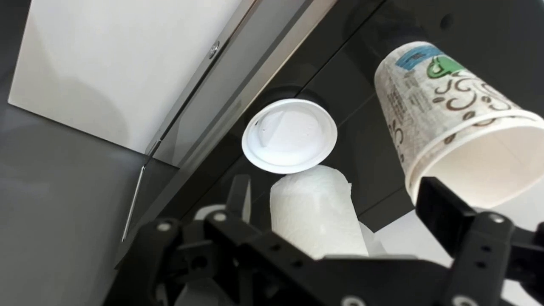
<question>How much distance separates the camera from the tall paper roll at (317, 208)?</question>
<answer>About 324 mm.</answer>
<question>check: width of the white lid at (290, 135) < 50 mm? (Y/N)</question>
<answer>N</answer>
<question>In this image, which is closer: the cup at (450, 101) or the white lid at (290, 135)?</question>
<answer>The cup.</answer>
